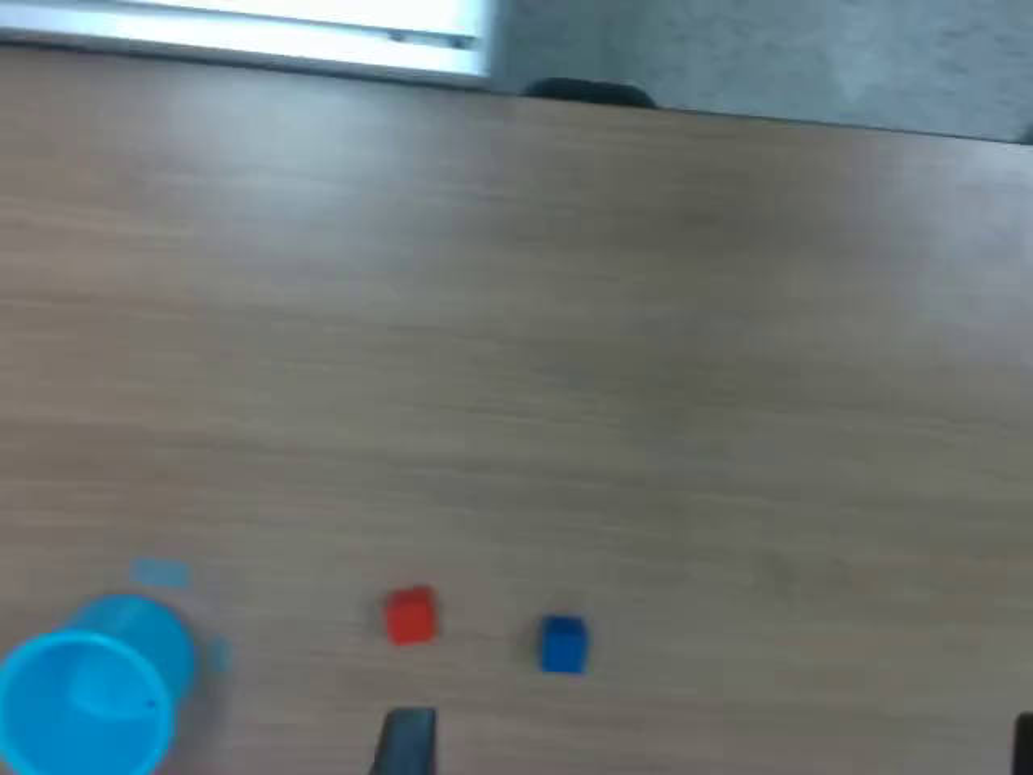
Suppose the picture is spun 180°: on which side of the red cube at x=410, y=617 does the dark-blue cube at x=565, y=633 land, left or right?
left
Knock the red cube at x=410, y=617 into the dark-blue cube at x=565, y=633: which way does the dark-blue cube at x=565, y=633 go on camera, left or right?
right
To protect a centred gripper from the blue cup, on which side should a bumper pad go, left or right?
left
